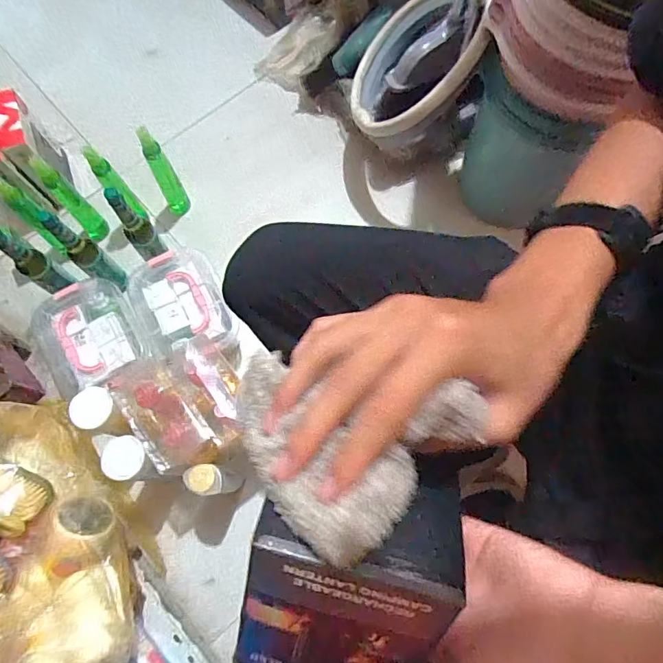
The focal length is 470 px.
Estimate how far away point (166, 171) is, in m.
0.850
